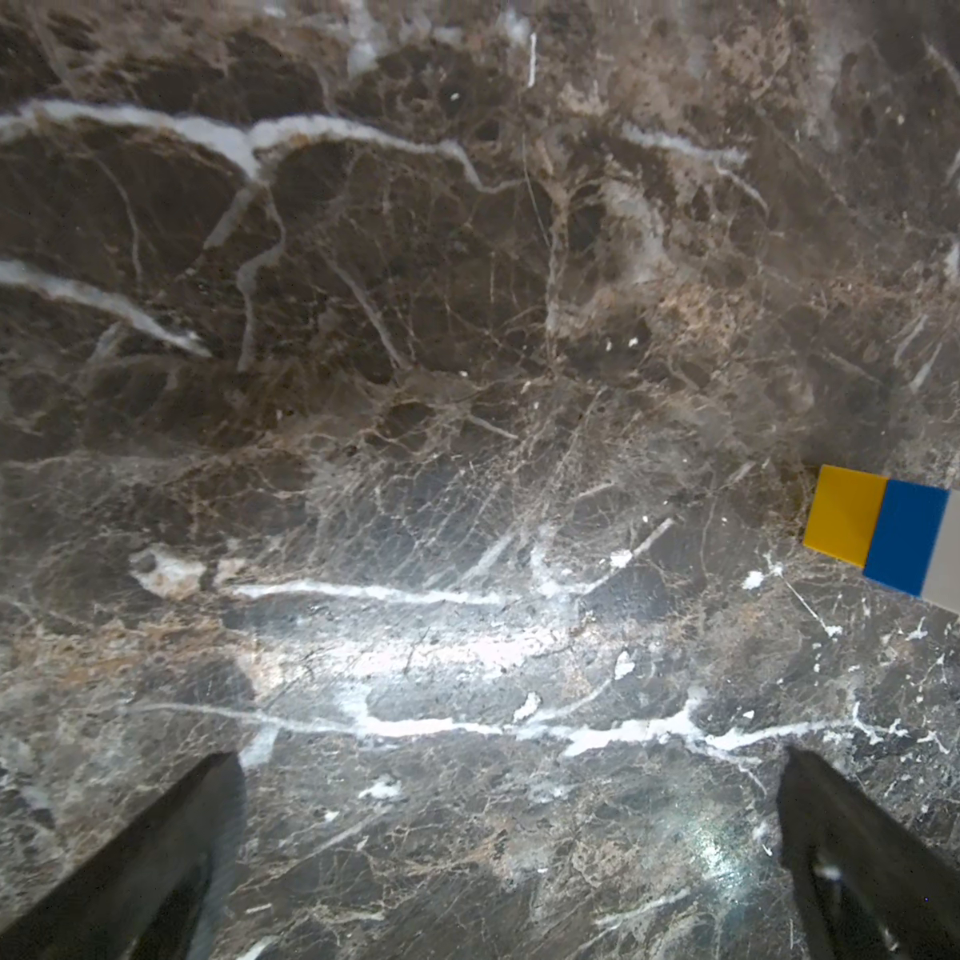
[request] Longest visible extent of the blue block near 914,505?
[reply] Approximately 3.1 centimeters
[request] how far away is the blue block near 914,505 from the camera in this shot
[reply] Approximately 16.8 centimeters
